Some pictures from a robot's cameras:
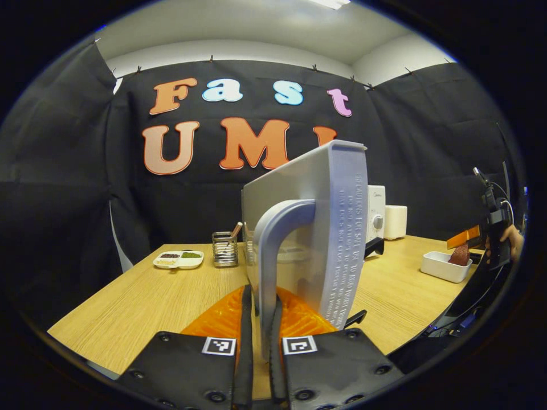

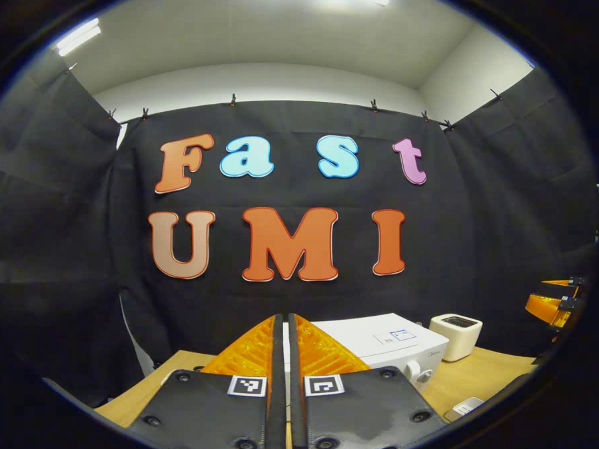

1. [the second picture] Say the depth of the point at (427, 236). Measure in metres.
Around 0.77 meters.
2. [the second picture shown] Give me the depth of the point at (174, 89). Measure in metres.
Around 1.45 meters.
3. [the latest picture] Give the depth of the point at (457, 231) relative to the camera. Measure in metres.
Around 0.74 meters.
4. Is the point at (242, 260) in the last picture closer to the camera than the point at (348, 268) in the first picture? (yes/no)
No.
